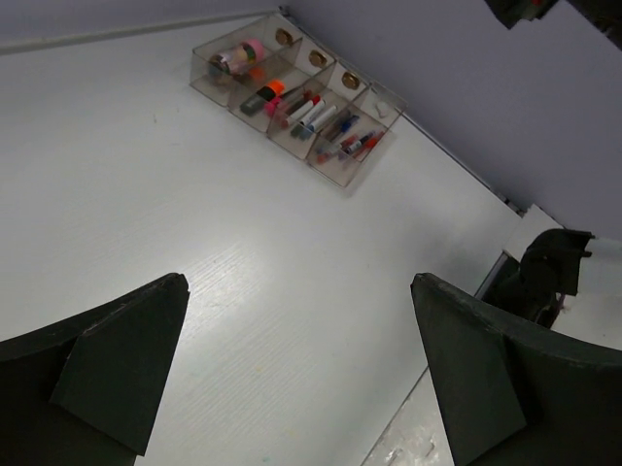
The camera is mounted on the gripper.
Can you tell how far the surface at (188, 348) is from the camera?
It's about 38.6 centimeters away.
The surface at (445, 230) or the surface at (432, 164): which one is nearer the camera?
That's the surface at (445, 230).
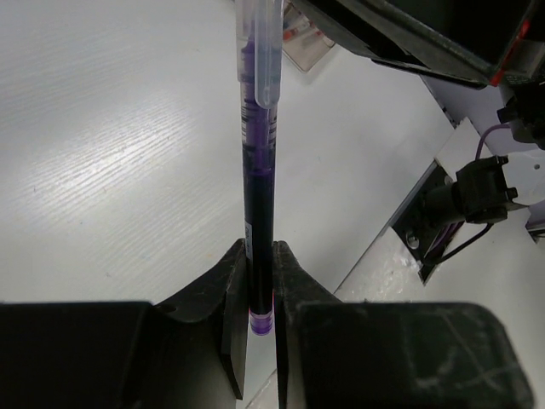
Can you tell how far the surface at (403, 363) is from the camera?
It's about 3.0 centimeters away.
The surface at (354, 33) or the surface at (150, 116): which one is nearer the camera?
That's the surface at (354, 33).
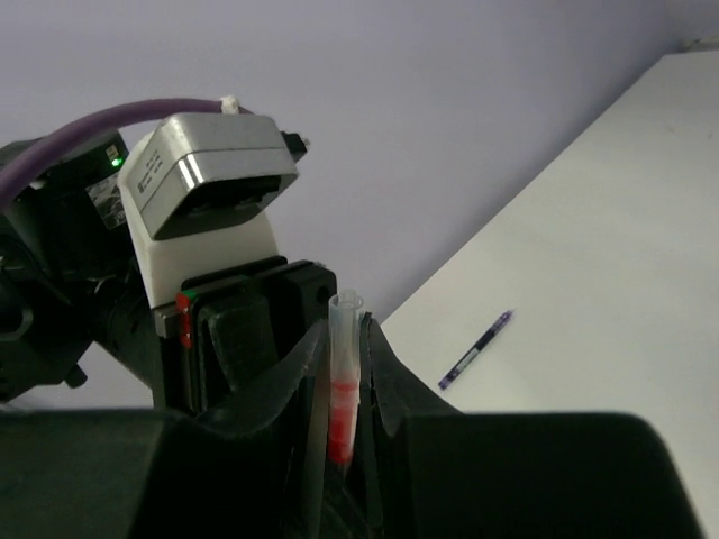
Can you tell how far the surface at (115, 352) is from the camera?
It's about 22.0 centimeters away.
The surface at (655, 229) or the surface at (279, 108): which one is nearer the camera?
That's the surface at (655, 229).
